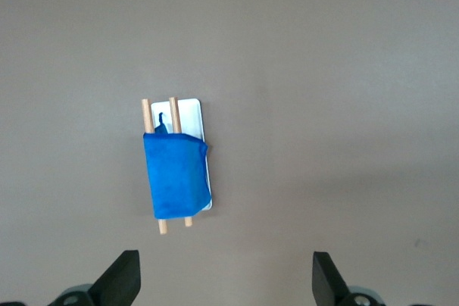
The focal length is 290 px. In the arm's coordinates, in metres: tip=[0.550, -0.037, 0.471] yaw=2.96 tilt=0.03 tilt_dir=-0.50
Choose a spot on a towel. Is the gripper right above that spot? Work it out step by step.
Towel: pixel (176, 177)
Going straight down, the gripper lands at: (247, 169)
Offset right in the picture: about -0.126 m
Offset up in the picture: about 0.002 m
Picture right, in the arm's axes = (cos(yaw), sin(yaw)) = (cos(2.96), sin(2.96)) = (-0.984, 0.181)
Picture up, in the arm's axes = (-sin(yaw), cos(yaw)) = (-0.181, -0.984)
Move = offset right * picture right + offset up * picture up = -0.126 * (-0.984, 0.181) + 0.002 * (-0.181, -0.984) = (0.124, -0.025) m
Target = tip + move = (0.550, -0.037) + (0.124, -0.025) = (0.674, -0.062) m
Distance to move = sqrt(0.124^2 + (-0.025)^2) = 0.126 m
Lined up (within 0.02 m)? 0.126 >= 0.02, so no
